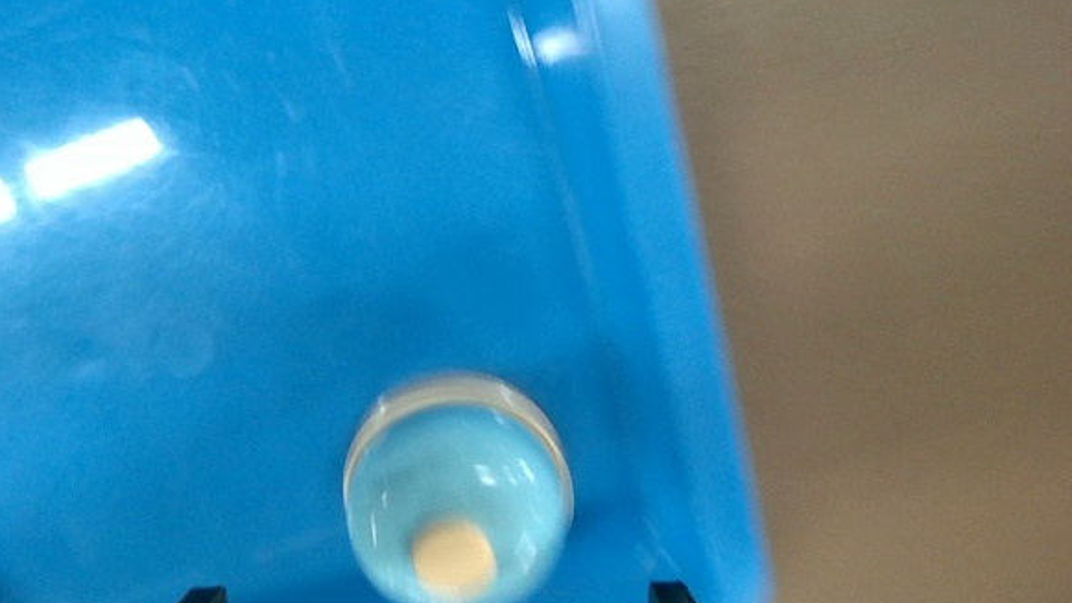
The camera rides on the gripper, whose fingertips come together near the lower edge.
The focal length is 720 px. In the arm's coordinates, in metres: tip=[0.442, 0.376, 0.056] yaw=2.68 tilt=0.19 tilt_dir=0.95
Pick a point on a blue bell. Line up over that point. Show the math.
Blue bell: pixel (458, 495)
Where the gripper would land: (443, 557)
Gap right in the image ≈ 0.004 m
Gap up in the image ≈ 0.015 m
Image right, in the arm's axes = (cos(yaw), sin(yaw)) = (cos(2.68), sin(2.68)) = (-0.895, 0.445)
Image up, in the arm's axes = (-sin(yaw), cos(yaw)) = (-0.445, -0.895)
Move = gap right × image right + gap up × image up = 0.004 × (-0.895, 0.445) + 0.015 × (-0.445, -0.895) = (-0.010, -0.012) m
Goal = tip + move = (0.442, 0.376) + (-0.010, -0.012) = (0.432, 0.364) m
Distance to move = √((-0.010)² + (-0.012)²) = 0.016 m
Lined up before moving (within 0.02 m)? 0.016 < 0.02, so yes
